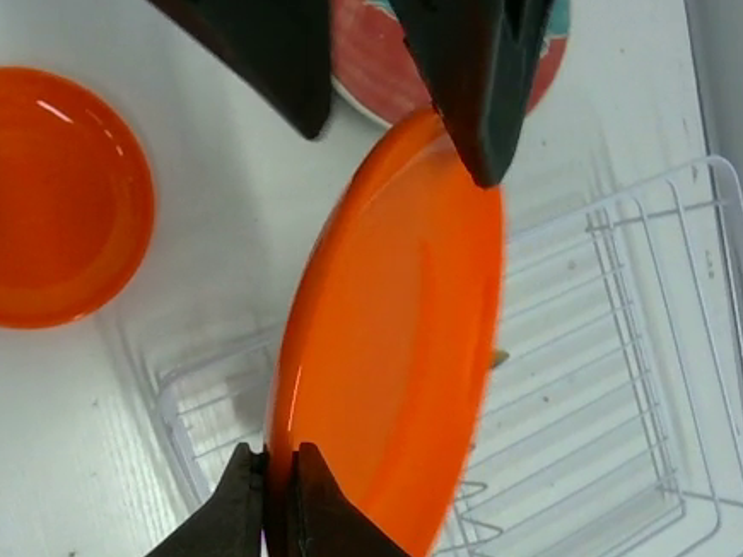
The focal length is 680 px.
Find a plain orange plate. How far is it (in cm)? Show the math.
Pixel: (17, 199)
Edges: (17, 67), (17, 327)
Size in pixels = 327 - 67 = 260 px
True size ≈ 15.0 cm
Depth = focal length · true size / size in pixels = 680 · 15.0 / 260 = 39.2 cm
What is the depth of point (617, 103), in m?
0.538
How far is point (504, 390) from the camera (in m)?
0.523
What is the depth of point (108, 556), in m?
0.438
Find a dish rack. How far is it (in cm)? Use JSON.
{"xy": [636, 451], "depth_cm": 56.8}
